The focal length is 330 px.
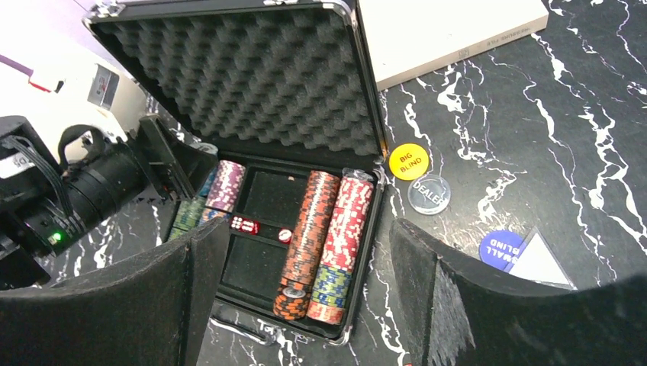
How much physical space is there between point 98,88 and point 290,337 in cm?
34.7

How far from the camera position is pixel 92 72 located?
314mm

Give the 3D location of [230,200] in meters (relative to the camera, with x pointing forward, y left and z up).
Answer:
(0.457, 0.129, -0.020)

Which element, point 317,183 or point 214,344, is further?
point 214,344

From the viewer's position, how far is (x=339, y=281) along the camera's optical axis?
0.365 m

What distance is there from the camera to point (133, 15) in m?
0.308

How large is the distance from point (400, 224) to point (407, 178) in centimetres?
29.2

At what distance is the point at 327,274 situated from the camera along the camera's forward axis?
36.8 centimetres

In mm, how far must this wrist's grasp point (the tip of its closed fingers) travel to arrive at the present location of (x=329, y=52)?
185

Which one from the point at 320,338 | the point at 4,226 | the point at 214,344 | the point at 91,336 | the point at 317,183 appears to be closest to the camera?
the point at 91,336

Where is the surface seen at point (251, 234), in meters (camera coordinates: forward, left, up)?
(0.449, 0.099, -0.065)

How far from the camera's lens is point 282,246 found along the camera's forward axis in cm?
42.5

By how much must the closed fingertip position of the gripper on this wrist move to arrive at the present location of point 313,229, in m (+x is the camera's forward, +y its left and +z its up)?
(0.244, 0.004, -0.033)

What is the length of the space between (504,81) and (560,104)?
0.067 m

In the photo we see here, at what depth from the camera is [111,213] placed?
0.325 m

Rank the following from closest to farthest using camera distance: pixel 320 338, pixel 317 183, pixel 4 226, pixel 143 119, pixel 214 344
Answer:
pixel 4 226, pixel 143 119, pixel 320 338, pixel 317 183, pixel 214 344

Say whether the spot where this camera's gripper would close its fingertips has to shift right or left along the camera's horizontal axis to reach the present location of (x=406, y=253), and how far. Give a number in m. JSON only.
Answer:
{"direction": "right", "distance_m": 0.038}

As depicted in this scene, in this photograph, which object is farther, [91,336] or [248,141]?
[248,141]

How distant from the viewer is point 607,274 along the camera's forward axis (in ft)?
1.055

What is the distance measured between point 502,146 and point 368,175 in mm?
162

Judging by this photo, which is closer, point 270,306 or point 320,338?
point 320,338

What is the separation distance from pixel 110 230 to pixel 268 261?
0.322 meters

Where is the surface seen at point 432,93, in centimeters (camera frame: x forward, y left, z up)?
(43.7, -14.3, 12.3)

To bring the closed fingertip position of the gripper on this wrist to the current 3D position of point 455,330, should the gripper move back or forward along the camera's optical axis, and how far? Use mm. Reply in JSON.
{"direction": "back", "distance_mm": 70}

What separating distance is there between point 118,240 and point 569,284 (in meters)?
0.634

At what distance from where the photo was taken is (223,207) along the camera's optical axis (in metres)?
0.450

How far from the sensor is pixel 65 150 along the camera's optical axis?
295 millimetres
